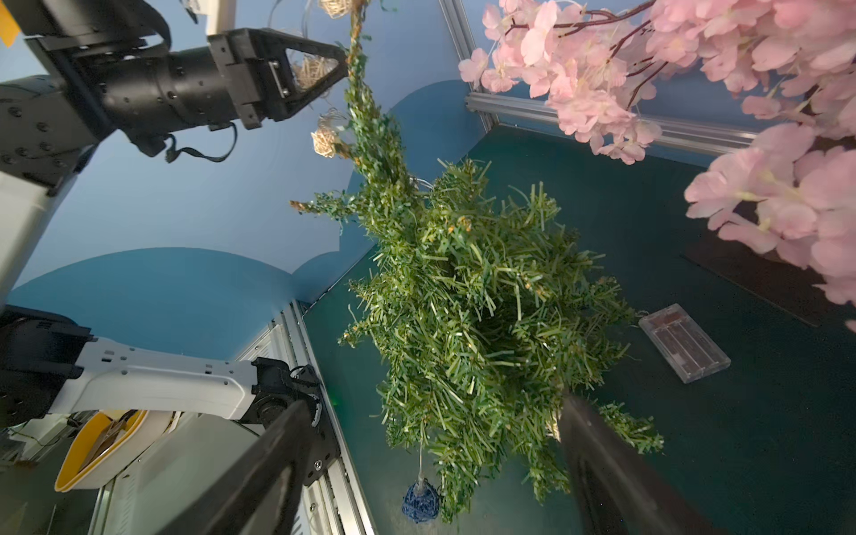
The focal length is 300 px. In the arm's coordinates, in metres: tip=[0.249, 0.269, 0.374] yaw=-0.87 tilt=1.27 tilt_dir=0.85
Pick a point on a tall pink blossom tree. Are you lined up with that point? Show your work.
Tall pink blossom tree: at (590, 58)
Going straight down, the gripper lands at: (568, 528)
Gap right in the picture ≈ 0.132 m
Gap up in the picture ≈ 0.252 m
Picture right, in the arm's axes = (cos(yaw), sin(yaw)) = (cos(-0.87), sin(-0.87)) = (0.645, -0.764)
Picture up, in the arm's axes = (-sin(yaw), cos(yaw)) = (0.764, 0.645)
Move = gap right × picture right + gap up × picture up = 0.132 × (0.645, -0.764) + 0.252 × (0.764, 0.645) = (0.278, 0.062) m
New position = tip + move = (0.249, 0.269) + (0.278, 0.062) = (0.527, 0.331) m
Distance to move = √(0.278² + 0.062²) = 0.285 m
Lined up (within 0.02 m)? 0.285 ≥ 0.02, so no
